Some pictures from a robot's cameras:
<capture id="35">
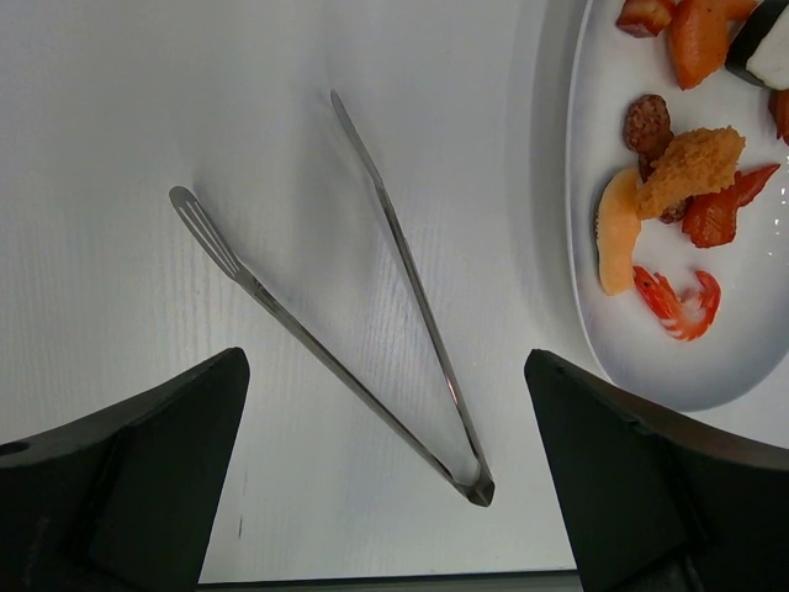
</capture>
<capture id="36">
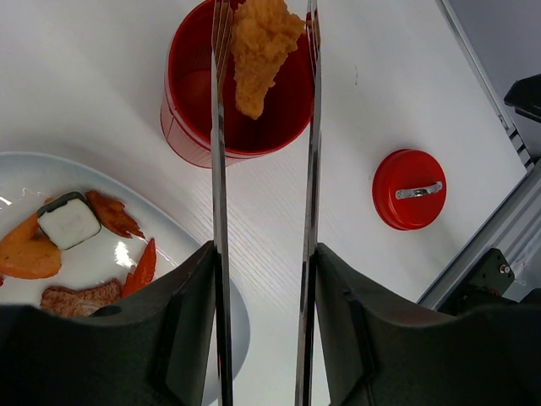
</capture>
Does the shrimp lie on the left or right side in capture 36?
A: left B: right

A: left

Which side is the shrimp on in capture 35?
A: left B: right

B: right

